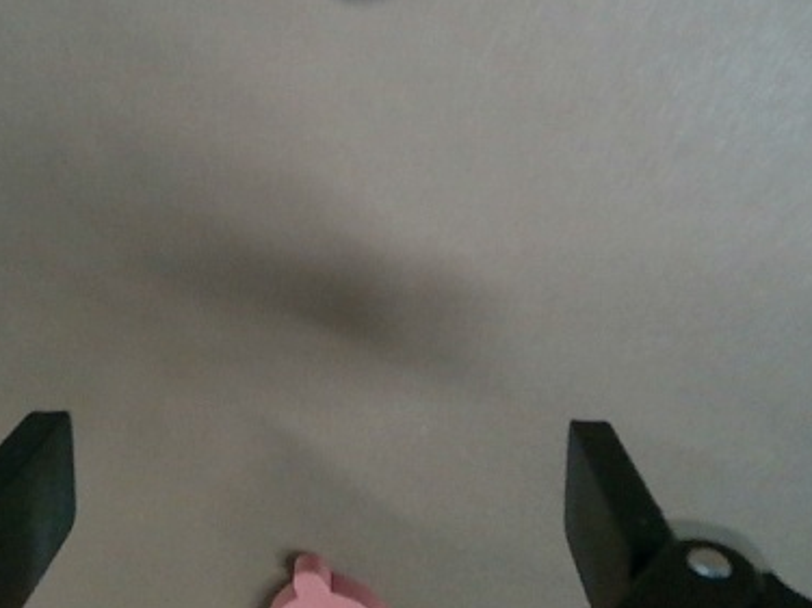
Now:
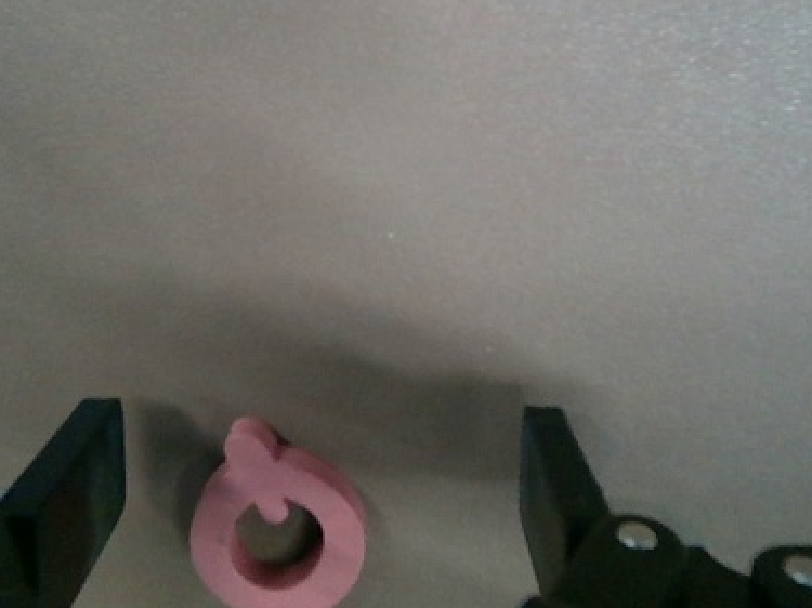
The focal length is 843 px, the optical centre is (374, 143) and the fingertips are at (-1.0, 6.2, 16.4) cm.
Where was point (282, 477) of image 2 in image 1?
[332, 599]
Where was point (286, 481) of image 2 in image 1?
[336, 603]
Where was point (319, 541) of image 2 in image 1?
out of view
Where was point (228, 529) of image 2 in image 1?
out of view
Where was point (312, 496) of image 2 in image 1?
out of view
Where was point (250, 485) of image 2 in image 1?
[308, 606]
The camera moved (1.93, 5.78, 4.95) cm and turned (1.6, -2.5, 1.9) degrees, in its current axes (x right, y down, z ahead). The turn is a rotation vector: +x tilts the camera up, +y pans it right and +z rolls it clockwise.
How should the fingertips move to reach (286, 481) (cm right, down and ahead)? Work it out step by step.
Same point in image 1: (336, 603)
Lens distortion: small
With the camera's turn undone = (336, 603) rotated by (-1.6, 2.5, -1.9) degrees = (388, 634)
Disparity in y = 634 - 481 = 153 px
Pixels from centre = 634 - 143 = 491 px
Depth = (focal length × move down - pixels from centre × move ahead) / disparity = (843 × 5.78 - 491 × 4.95) / 153 = (4872.54 - 2430.45) / 153 = 2442.09 / 153 = 16.0 cm
Right of the camera = (x - centre x) × depth / focal length = (286 - 374) × 16.0 / 843 = -1.7 cm
Down from the camera = (y - centre y) × depth / focal length = (481 - 143) × 16.0 / 843 = 6.4 cm
Offset = (right, down, depth) - fingertips = (-1.7, 6.4, 16.0) - (-1.0, 6.2, 16.4) = (-0.7, 0.2, -0.4) cm
If I closed now, would that point be between the fingertips? yes
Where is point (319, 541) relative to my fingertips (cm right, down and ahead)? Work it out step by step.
Same point in image 1: out of view, so can't triangulate
Estimated depth ≈ 15.8 cm
Right of the camera = (x - centre x) × depth / focal length = (319 - 374) × 15.8 / 843 = -1.0 cm
Down from the camera = (y - centre y) × depth / focal length = (541 - 143) × 15.8 / 843 = 7.5 cm
Offset = (right, down, depth) - fingertips = (-1.0, 7.5, 15.8) - (-1.0, 6.2, 16.4) = (0.0, 1.3, -0.6) cm
If I closed now, would that point be between the fingertips? maybe
